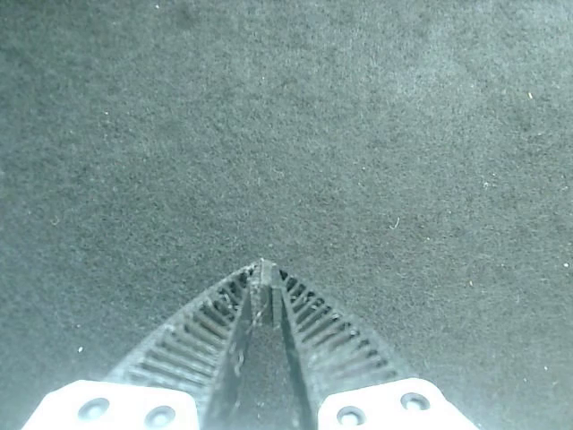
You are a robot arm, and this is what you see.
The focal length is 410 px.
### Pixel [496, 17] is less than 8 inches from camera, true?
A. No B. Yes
B.

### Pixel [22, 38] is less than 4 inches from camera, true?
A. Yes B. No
B.

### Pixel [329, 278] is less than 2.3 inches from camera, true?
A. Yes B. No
B.

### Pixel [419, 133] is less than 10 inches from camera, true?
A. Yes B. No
A.

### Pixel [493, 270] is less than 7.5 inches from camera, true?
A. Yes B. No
A.

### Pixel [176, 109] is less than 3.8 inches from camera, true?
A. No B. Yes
A.

